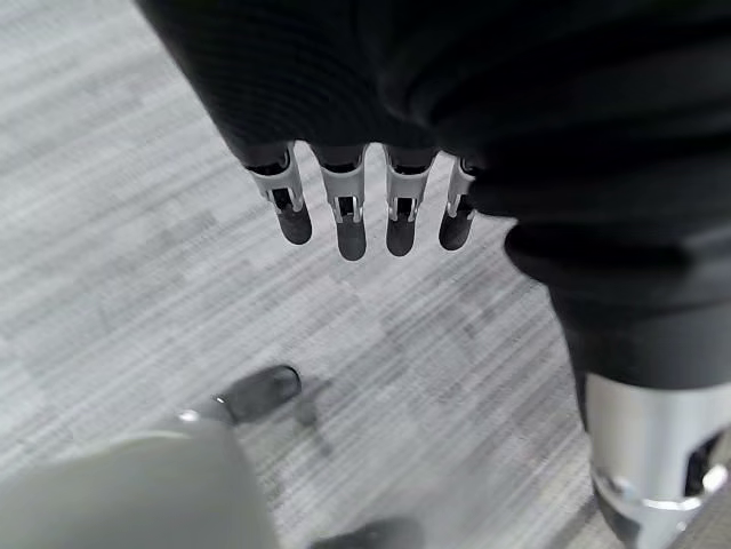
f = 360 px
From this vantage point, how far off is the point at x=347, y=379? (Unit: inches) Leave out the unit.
21.1
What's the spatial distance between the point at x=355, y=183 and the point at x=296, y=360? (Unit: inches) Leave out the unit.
16.9
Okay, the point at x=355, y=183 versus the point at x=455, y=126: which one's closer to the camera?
point at x=455, y=126
